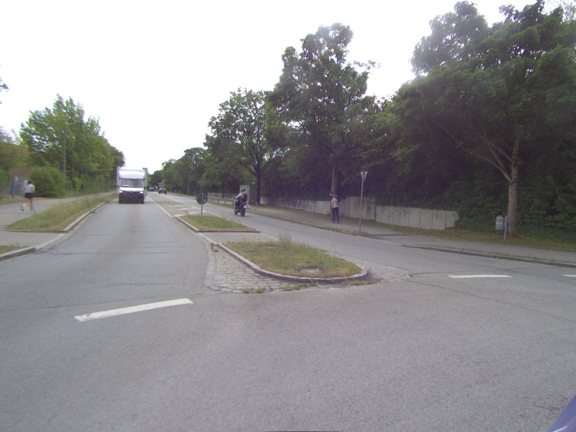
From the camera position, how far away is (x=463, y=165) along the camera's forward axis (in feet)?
58.4

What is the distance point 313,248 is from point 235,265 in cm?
283

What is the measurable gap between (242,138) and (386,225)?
26.7 metres

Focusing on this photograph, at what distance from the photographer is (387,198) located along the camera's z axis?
23.3m

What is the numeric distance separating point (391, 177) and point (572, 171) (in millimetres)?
8615

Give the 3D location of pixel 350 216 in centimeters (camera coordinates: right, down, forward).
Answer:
(487, 6, 2723)

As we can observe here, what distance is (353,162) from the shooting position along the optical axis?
76.3ft

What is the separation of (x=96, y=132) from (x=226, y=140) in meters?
16.8

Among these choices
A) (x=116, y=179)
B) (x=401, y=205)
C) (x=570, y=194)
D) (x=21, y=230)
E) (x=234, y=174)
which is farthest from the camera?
(x=234, y=174)

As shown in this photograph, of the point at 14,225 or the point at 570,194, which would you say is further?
the point at 570,194

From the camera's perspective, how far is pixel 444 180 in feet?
65.8

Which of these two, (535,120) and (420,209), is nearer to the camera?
(535,120)

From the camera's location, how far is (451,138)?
57.7ft

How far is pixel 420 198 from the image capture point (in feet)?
68.3

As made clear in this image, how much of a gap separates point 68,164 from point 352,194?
3613 centimetres

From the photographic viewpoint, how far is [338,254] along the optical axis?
9.58m

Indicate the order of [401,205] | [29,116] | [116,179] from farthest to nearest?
[29,116]
[116,179]
[401,205]

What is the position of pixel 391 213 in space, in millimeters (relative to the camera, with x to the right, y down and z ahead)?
(6879, -162, 23238)

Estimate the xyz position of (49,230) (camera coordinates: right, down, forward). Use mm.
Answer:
(-7360, 418, 11435)

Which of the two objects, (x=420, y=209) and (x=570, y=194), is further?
(x=420, y=209)

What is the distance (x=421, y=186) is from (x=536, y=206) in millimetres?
6189

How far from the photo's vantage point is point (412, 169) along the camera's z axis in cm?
1938

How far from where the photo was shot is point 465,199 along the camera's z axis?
1734 cm
